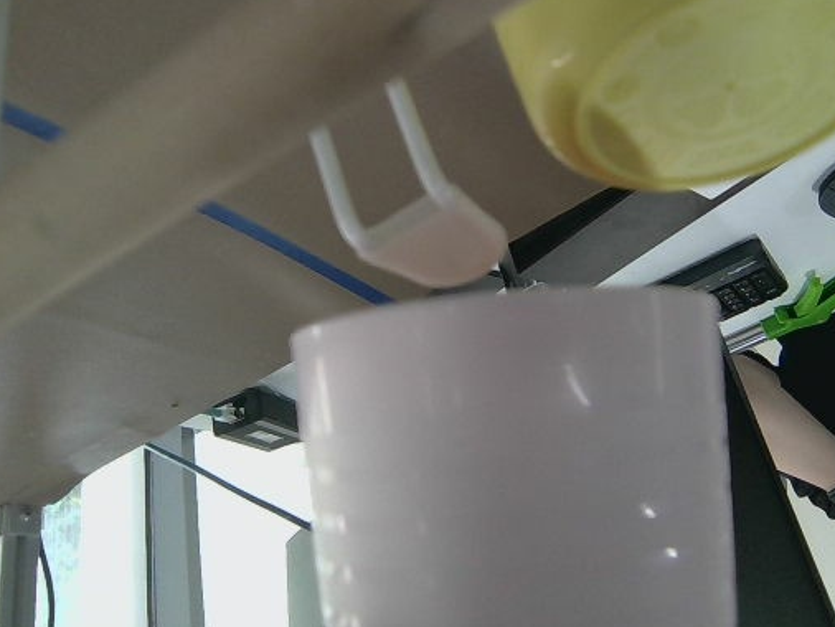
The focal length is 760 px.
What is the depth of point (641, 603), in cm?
9.3
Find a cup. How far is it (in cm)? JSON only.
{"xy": [518, 467], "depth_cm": 9.1}
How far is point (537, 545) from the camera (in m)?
0.090
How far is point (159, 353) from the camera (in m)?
0.456
